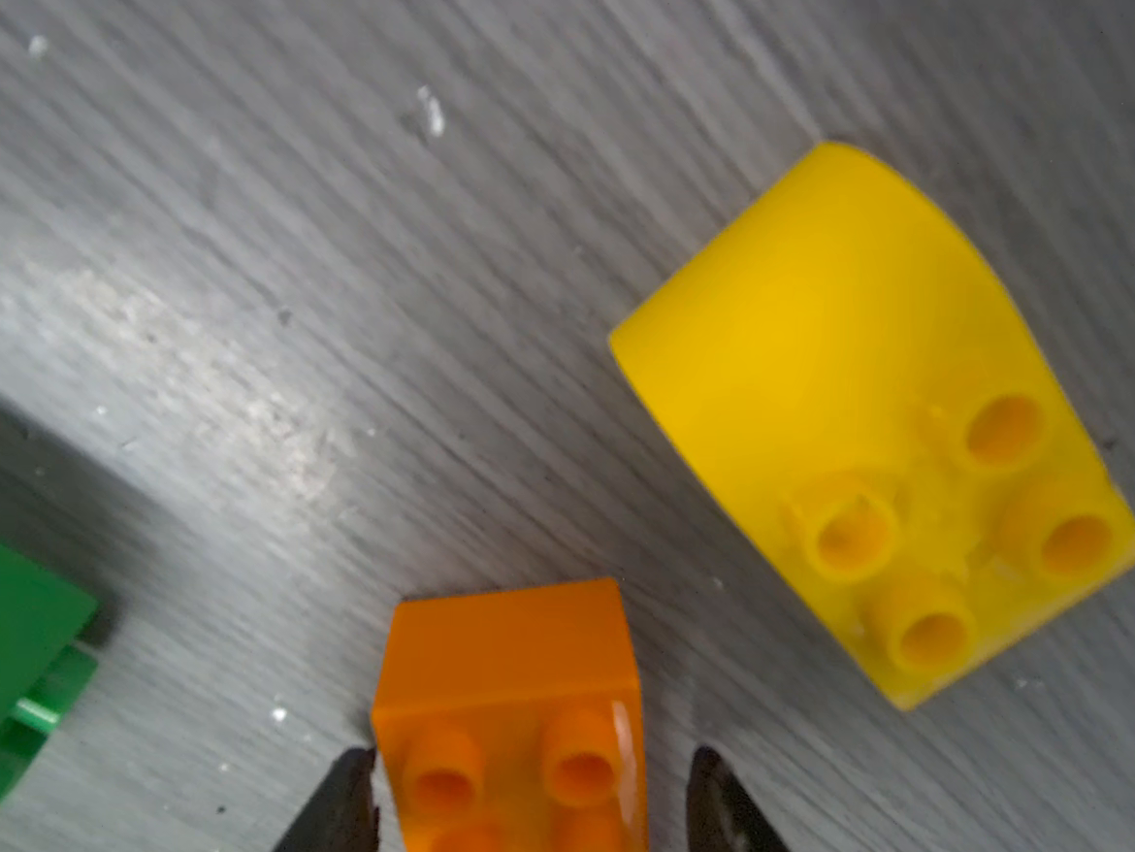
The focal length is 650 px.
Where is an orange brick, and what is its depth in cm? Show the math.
Position in the image: (507, 699)
Edge pixels: (396, 806), (644, 779)
Apparent size = sqrt((644 - 396)^2 + (806 - 779)^2) = 249 px
Physical size ≈ 3.0 cm
Depth = focal length * physical size / apparent size = 650 * 3.0 / 249 = 7.8 cm
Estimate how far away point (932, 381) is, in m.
0.061
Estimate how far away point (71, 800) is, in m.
0.103
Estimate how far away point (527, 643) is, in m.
0.082
